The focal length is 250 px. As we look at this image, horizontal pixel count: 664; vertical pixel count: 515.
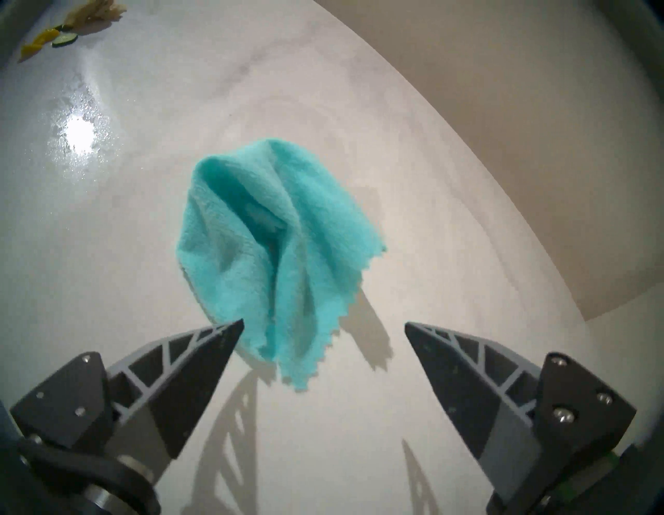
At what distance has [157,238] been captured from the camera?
0.442 ft

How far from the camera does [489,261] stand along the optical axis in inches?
14.05

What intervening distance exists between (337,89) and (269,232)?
31.8 centimetres

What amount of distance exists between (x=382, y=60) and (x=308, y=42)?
29.8 cm

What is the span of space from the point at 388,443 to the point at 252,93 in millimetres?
325

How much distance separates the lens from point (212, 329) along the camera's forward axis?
88 millimetres

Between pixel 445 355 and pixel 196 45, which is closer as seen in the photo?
pixel 445 355

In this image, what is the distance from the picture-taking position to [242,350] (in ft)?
0.43

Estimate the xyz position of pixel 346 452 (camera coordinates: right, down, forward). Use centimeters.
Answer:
(1.1, 11.4, 13.2)

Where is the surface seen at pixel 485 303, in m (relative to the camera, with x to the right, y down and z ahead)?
(0.193, 0.060, 0.294)

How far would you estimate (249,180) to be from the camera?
135 millimetres

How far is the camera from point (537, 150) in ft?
2.17

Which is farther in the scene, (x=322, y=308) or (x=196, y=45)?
(x=196, y=45)

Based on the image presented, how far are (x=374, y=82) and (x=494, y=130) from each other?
487 mm

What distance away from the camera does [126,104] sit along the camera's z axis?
16.1 cm

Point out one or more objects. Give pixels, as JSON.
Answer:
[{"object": "cloth", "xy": [274, 244]}]

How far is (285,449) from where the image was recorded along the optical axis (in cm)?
11.8

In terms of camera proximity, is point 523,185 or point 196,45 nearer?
point 196,45
